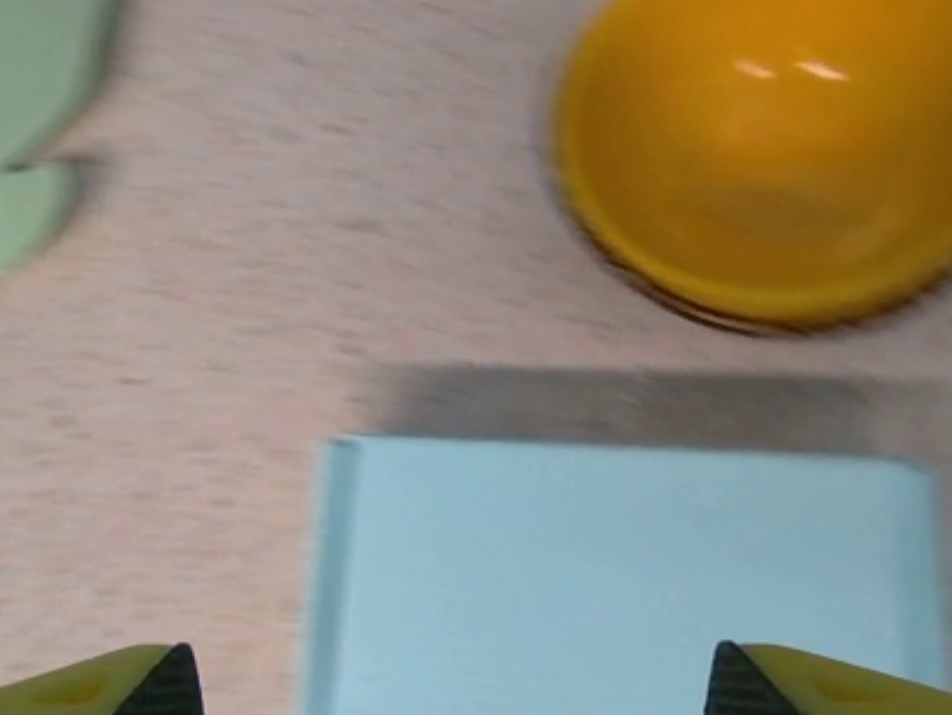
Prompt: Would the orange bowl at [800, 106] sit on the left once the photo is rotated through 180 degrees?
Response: Yes.

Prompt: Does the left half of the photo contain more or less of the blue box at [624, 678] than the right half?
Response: Less.

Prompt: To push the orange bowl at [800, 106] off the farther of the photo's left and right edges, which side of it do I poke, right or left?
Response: Right.

